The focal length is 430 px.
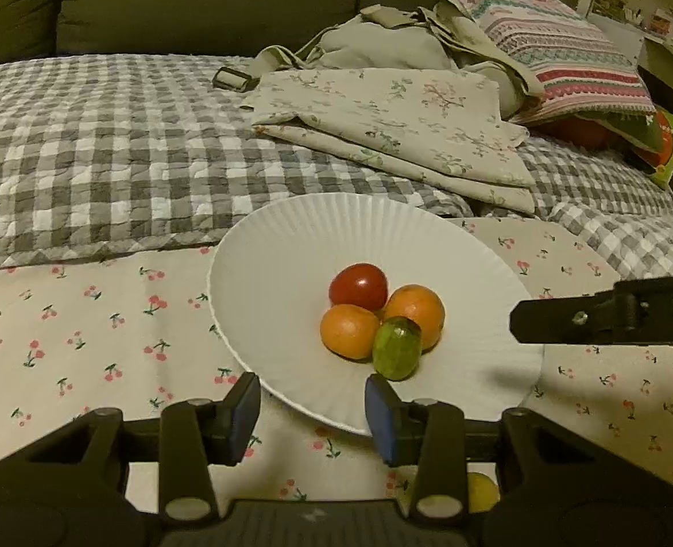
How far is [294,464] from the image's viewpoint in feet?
0.655

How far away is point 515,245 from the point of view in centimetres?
37.8

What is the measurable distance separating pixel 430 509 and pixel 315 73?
0.535 metres

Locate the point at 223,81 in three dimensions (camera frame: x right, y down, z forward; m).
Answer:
(-0.142, -0.246, 0.496)

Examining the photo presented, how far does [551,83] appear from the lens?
51.5 centimetres

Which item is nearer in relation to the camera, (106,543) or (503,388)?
(106,543)

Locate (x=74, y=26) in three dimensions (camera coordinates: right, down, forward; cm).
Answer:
(-45.8, -44.7, 56.3)

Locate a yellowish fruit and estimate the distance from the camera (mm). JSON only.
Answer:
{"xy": [483, 491], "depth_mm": 181}

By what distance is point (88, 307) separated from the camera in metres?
0.245

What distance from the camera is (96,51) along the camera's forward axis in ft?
1.942

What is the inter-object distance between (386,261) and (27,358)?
0.257m

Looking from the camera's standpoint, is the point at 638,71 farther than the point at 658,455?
Yes

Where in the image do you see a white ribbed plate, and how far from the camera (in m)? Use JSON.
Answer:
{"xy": [296, 241], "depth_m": 0.303}

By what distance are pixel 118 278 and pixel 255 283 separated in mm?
101

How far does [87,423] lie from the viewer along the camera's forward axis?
3.20 inches

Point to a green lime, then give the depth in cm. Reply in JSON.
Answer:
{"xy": [397, 349], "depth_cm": 22.6}

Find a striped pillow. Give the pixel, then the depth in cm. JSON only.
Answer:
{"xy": [560, 46], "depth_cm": 52.8}

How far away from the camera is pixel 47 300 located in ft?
0.788

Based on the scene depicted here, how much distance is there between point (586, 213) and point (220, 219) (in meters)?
0.378

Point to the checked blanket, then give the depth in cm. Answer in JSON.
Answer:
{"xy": [32, 155], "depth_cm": 26.8}

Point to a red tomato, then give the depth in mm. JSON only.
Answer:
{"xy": [358, 285], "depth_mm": 266}

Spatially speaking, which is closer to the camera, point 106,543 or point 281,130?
point 106,543

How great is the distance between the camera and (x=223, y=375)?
0.234 m
